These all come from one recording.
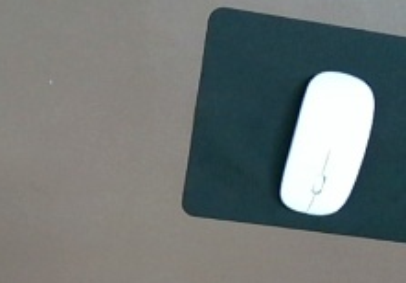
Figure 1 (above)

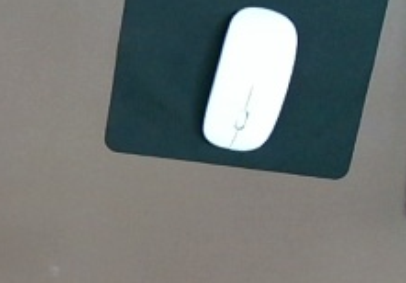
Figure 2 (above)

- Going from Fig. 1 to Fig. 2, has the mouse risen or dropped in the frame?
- risen
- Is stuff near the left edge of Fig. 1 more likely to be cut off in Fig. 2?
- yes
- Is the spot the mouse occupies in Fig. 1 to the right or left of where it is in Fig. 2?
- right
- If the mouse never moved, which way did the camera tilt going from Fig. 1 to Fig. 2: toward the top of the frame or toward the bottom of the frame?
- toward the bottom of the frame
